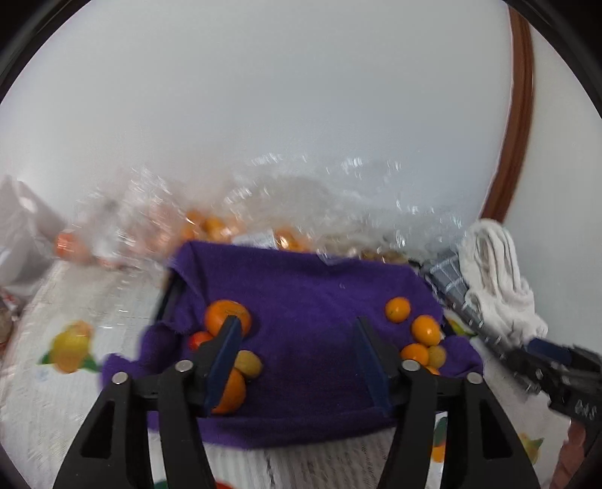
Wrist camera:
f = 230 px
(1) Depth difference? pixel <254, 111> vs. pixel <145, 319>.
A) 147 millimetres
B) 371 millimetres
C) 93 millimetres
D) 234 millimetres
Solution: C
(2) From where this photo was taken, how far away is pixel <261, 257>?
A) 578 millimetres
B) 137 millimetres
C) 1188 millimetres
D) 282 millimetres
Solution: D
(3) How far is pixel <210, 204> from where the picture was taken?
A) 177 millimetres
B) 300 millimetres
Solution: B
(4) How far is pixel <382, 407> from me, looking through this camera?
A) 63 millimetres
B) 201 millimetres
C) 360 millimetres
D) 113 millimetres
Solution: A
(5) From the camera, how far is pixel <395, 272>?
A) 699 millimetres
B) 1525 millimetres
C) 320 millimetres
D) 147 millimetres
Solution: C
